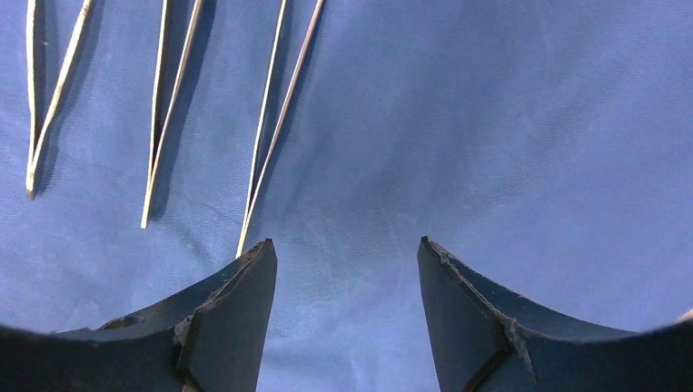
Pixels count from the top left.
Q: Camera distance of the surface at x=166, y=95 in meters? Roughly is fine. Leave out the unit.
A: 0.13
Q: does the surface at x=235, y=186 sit closer to the lens than the surface at x=215, y=8 does
True or false?
A: false
Q: How far into the scene is the surface at x=411, y=131, counting from the camera in meters? Roughly is fine. Leave out the unit.
A: 0.15
